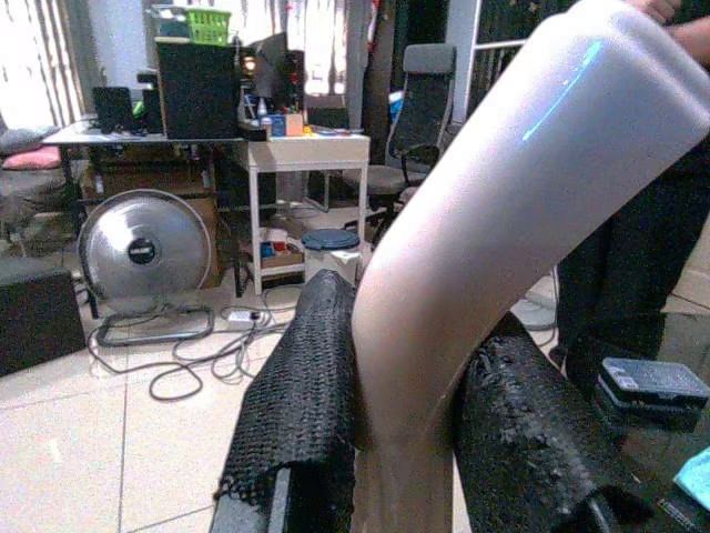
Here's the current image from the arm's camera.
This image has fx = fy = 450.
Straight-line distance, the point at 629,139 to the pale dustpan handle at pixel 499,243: 2.2 cm.
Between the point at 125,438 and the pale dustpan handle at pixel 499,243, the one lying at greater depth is the point at 125,438.
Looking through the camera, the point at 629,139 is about 6.0 cm away.
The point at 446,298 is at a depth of 6.5 cm.
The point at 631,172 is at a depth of 6.3 cm.
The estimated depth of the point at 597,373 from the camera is 80.0 cm.
